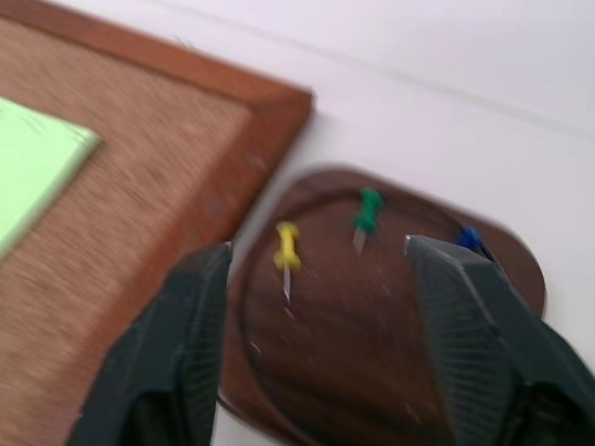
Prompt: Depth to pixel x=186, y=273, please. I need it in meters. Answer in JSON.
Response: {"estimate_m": 0.079}

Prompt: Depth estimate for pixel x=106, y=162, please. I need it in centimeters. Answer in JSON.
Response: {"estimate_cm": 15.4}

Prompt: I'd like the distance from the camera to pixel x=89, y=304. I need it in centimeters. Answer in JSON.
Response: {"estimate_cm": 12.7}

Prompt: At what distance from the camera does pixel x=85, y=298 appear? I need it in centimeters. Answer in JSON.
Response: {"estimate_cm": 12.8}

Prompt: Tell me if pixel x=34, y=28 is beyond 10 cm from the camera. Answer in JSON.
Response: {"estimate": true}

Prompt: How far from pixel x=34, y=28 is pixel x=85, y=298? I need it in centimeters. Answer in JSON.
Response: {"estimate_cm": 14.2}

